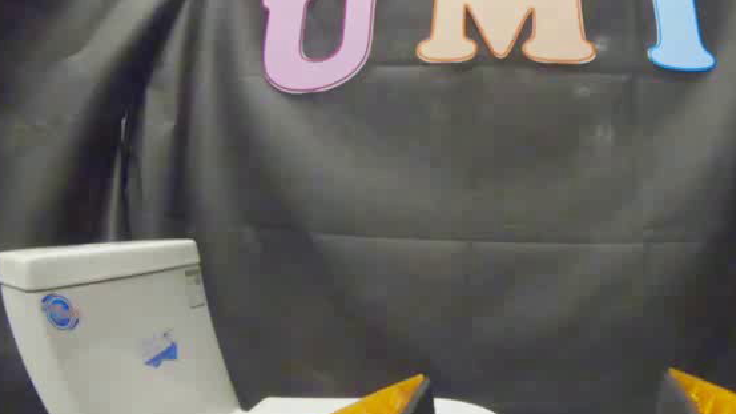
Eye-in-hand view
Ranking point (184, 310) and point (454, 140) by depth, the farther comes out as point (454, 140).
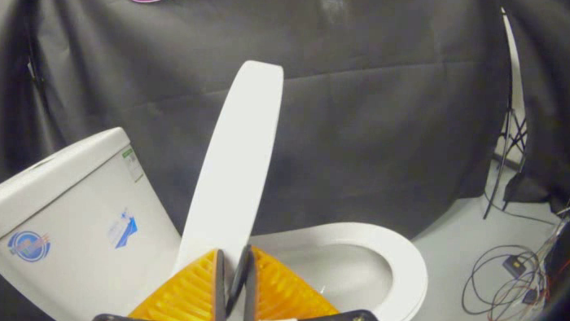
Ranking point (370, 250) and point (322, 37) by depth, the farther comes out as point (322, 37).
